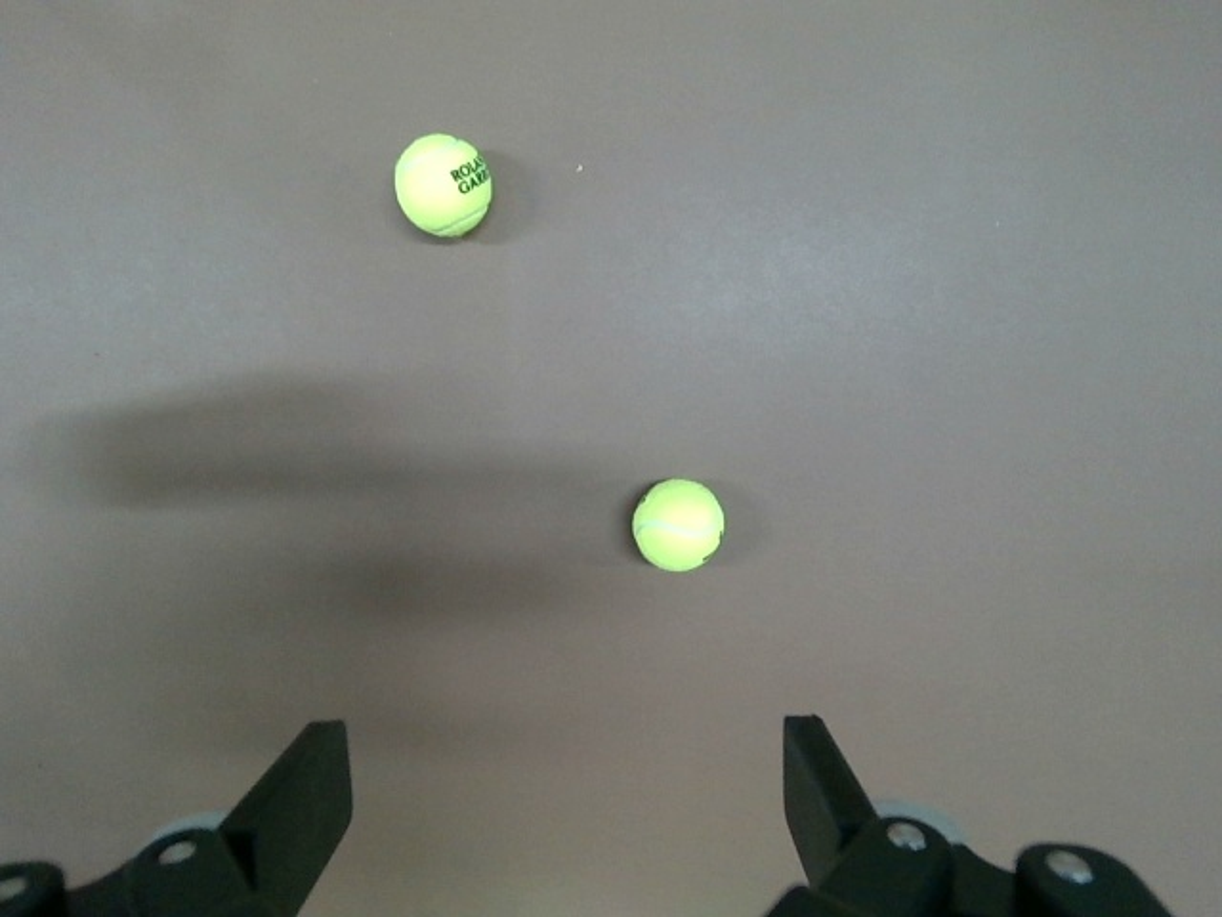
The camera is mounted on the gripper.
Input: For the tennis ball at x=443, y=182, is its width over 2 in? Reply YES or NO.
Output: YES
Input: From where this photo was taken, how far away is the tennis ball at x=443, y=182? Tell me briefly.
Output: About 19.7 in.
